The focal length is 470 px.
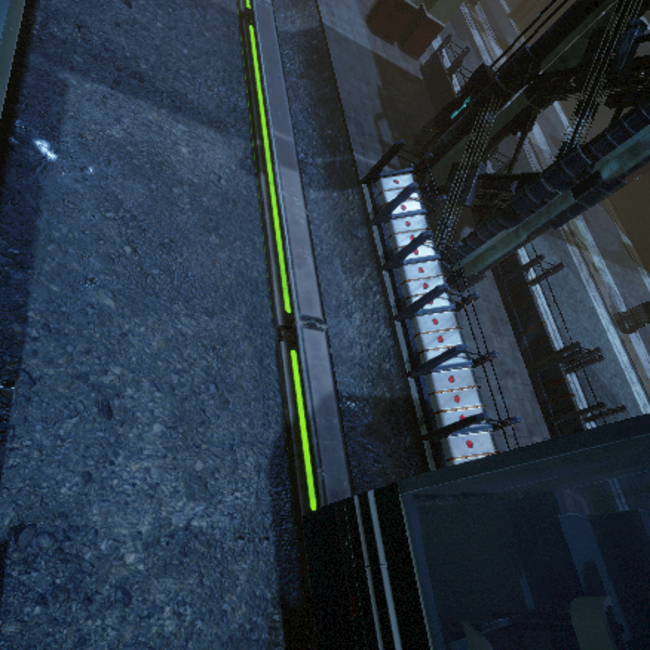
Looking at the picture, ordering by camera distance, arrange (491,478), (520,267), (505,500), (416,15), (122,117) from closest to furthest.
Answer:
(491,478) → (505,500) → (122,117) → (520,267) → (416,15)

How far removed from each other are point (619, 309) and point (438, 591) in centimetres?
1439

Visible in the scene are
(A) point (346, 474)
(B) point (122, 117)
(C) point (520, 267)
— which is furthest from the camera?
(C) point (520, 267)

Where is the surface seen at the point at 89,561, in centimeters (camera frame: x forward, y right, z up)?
(557, -297, -299)

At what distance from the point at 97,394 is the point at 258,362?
286cm

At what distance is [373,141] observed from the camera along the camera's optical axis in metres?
12.4

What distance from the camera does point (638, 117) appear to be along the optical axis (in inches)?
301

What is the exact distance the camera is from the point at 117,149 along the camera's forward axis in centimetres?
898

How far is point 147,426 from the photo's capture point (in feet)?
22.3

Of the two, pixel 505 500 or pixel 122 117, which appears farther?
pixel 122 117

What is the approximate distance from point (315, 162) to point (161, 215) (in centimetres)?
460

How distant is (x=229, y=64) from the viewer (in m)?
12.4

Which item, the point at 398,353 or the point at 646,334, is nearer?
the point at 398,353

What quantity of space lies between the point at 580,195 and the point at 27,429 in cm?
967

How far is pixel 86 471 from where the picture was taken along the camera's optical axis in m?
6.04

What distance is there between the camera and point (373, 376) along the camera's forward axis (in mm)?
9222

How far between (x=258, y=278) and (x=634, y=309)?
482 inches

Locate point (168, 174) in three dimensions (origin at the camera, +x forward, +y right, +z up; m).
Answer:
(9.43, -3.17, 2.97)

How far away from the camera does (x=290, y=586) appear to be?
6.89 m

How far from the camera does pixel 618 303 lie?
16671 millimetres

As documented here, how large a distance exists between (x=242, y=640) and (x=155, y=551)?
1.72 meters

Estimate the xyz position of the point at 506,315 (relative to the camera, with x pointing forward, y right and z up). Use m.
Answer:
(12.13, 4.39, 0.18)

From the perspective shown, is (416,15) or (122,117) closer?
(122,117)
